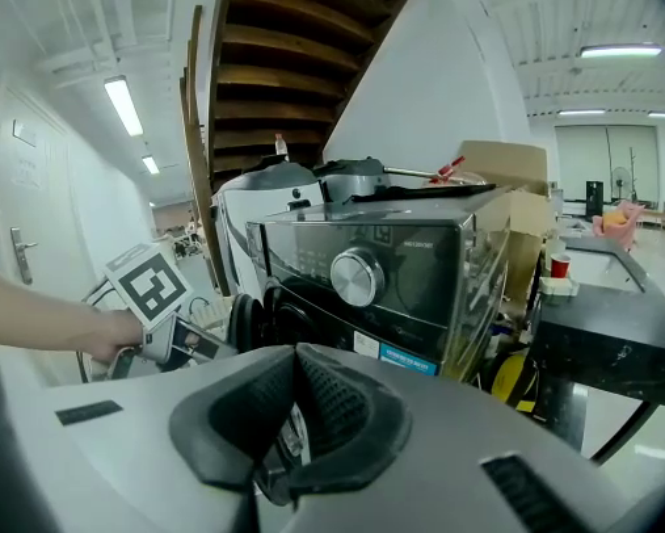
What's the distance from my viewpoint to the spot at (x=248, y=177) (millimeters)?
I'd estimate 827 mm.
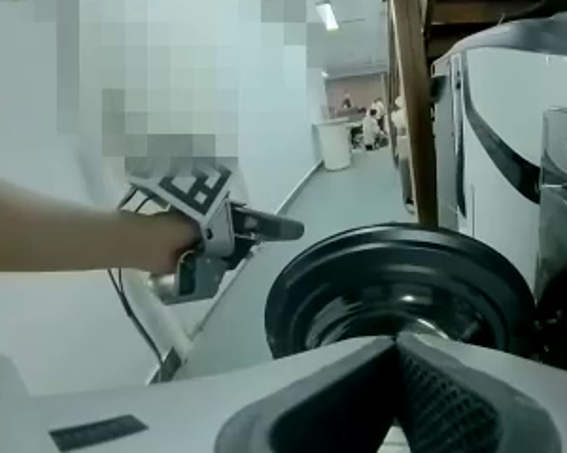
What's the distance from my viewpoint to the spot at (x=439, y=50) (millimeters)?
I'd estimate 1374 mm.
